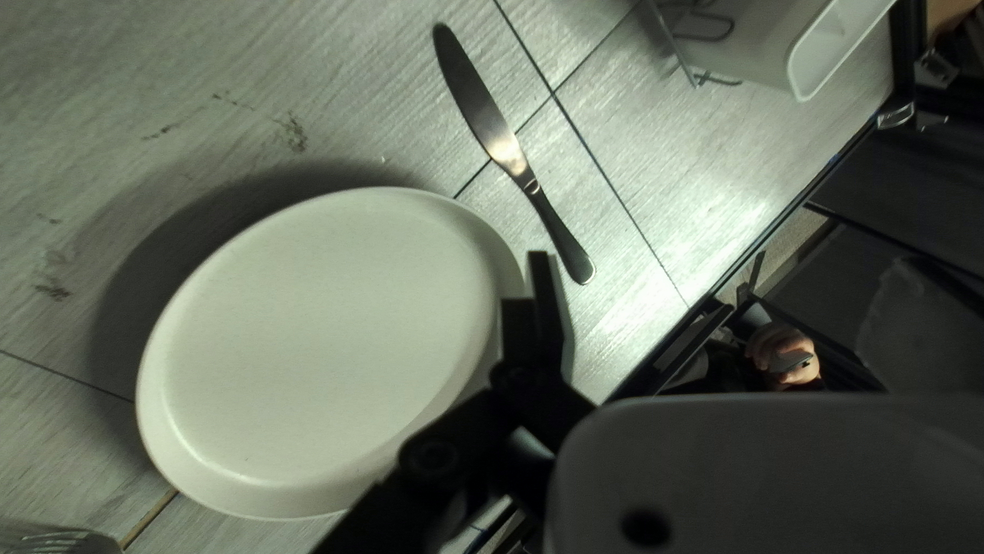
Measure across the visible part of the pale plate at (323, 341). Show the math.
Real size ≈ 24.1 cm
Edge pixels: (170, 481), (468, 208)
Size in pixels = √((468 - 170)² + (481 - 208)²) = 404 px
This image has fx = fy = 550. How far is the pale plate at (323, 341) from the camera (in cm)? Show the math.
Distance = focal length × real size / size in pixels = 550 × 24.1 / 404 = 32.8 cm
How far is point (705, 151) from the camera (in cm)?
47.9
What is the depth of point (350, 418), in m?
0.401
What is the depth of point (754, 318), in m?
1.054
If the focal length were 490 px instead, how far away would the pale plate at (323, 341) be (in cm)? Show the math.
Distance = focal length × real size / size in pixels = 490 × 24.1 / 404 = 29.2 cm
